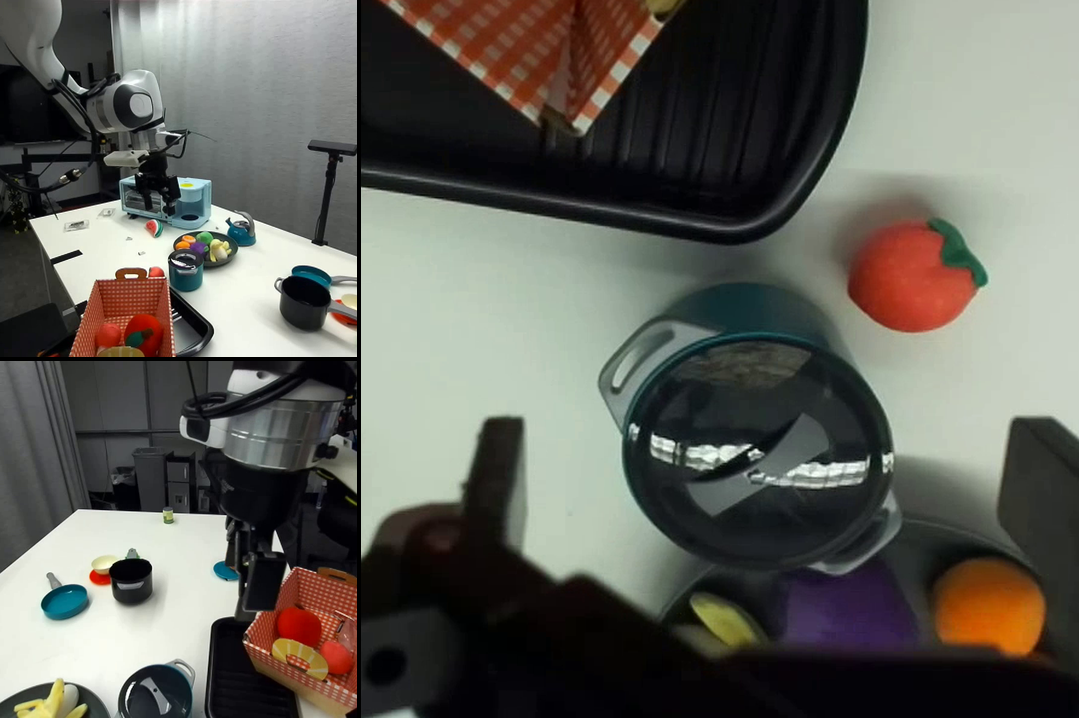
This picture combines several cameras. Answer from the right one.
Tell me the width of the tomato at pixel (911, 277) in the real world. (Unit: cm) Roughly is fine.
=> ~5 centimetres
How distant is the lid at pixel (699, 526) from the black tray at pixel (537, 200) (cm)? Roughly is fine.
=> ~16 centimetres
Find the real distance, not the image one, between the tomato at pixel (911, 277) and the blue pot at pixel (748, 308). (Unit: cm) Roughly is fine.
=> ~7 centimetres
